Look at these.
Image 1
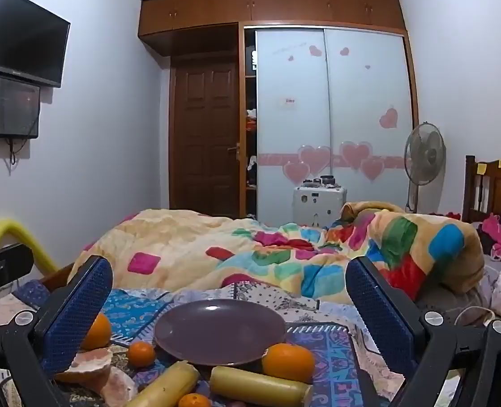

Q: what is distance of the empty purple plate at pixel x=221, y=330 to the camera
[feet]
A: Estimated at 1.3 feet.
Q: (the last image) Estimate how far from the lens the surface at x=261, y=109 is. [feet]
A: Depth: 7.2 feet.
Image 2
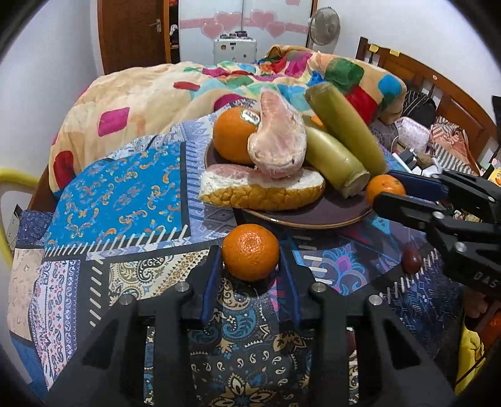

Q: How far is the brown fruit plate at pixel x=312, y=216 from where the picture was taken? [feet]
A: Around 0.5 feet.
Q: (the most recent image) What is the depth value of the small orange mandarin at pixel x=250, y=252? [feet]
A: 0.3 feet, roughly.
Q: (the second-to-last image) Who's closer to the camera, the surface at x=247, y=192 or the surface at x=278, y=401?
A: The surface at x=278, y=401 is closer to the camera.
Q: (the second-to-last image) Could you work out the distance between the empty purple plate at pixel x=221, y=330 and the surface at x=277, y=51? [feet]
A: 7.4 feet or so.
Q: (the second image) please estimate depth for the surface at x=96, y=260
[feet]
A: Roughly 0.4 feet.
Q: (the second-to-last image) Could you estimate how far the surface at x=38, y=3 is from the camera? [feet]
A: Close to 3.0 feet.
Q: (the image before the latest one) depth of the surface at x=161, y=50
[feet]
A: Approximately 8.3 feet.
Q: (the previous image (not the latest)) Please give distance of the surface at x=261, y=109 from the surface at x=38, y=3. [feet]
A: Around 6.1 feet, point to point.
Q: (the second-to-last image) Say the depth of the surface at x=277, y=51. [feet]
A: Depth: 6.9 feet.
